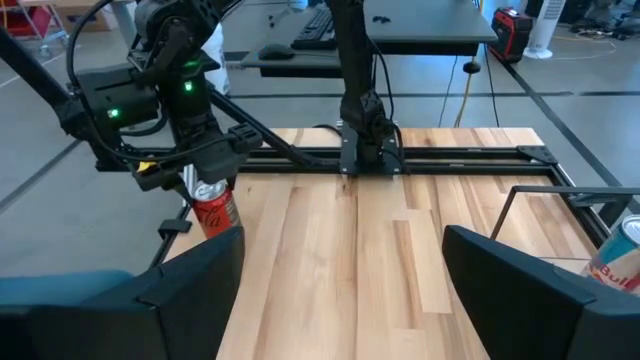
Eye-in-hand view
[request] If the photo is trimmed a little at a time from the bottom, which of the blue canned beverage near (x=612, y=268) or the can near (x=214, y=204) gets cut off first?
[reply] the blue canned beverage
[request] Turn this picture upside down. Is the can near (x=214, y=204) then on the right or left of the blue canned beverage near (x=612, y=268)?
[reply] right
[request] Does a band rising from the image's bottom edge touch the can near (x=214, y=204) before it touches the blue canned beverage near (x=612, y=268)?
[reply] no
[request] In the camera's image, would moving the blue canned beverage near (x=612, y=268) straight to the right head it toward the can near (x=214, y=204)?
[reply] no
